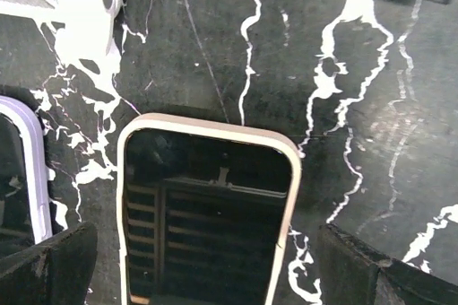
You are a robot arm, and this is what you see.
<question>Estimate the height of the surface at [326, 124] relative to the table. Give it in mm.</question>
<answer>0 mm</answer>
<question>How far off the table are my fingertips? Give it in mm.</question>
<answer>31 mm</answer>
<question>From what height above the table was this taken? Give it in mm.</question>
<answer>152 mm</answer>
